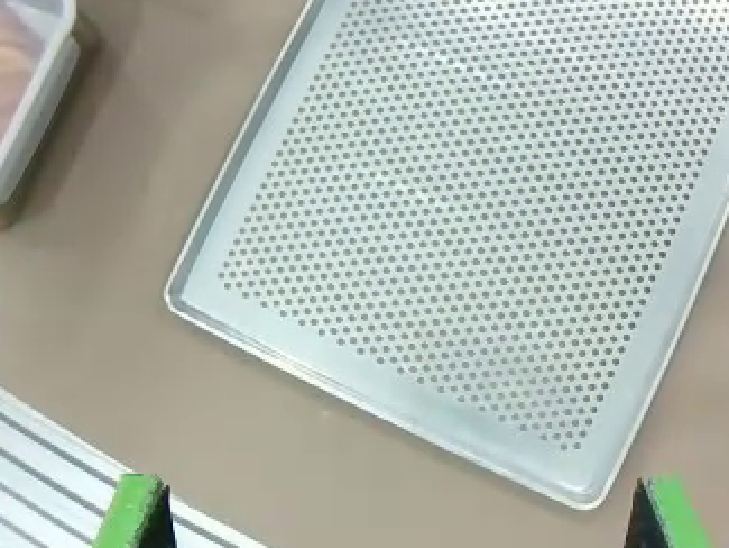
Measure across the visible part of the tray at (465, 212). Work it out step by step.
Real size ≈ 30.9 cm
Opposite edges: (288, 42), (714, 243)
Apparent size = √((714 - 288)² + (243 - 42)²) = 471 px
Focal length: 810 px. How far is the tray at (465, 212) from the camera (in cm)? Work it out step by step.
Distance from the camera = focal length × real size / apparent size = 810 × 30.9 / 471 = 53.1 cm
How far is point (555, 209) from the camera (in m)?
0.50
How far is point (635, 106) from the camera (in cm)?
50.7
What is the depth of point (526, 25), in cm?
52.1
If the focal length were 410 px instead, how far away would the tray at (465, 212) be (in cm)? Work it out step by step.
Distance from the camera = focal length × real size / apparent size = 410 × 30.9 / 471 = 26.9 cm
